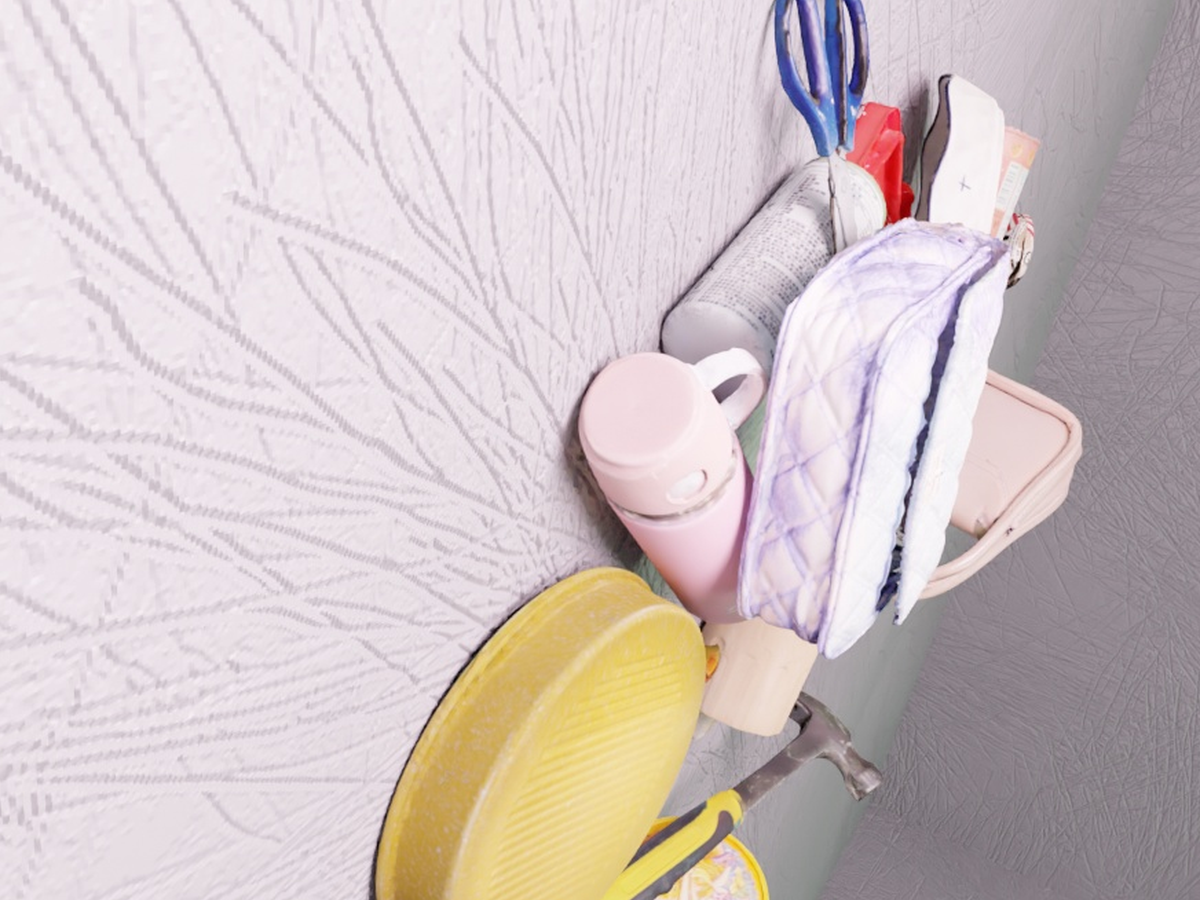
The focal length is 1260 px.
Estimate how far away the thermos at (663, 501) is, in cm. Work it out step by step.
Edges: (732, 348), (706, 622)
Real size across the line of sight: about 13.3 cm
Size in pixels = sqrt((732 - 706)^2 + (622 - 348)^2) = 275 px
Distance = focal length * real size / size in pixels = 1260 * 13.3 / 275 = 60.9 cm
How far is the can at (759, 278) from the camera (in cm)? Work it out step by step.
Edges: (849, 161), (691, 364)
Real size across the line of sight: about 12.7 cm
Size in pixels = sqrt((849 - 691)^2 + (364 - 161)^2) = 257 px
Distance = focal length * real size / size in pixels = 1260 * 12.7 / 257 = 62.3 cm
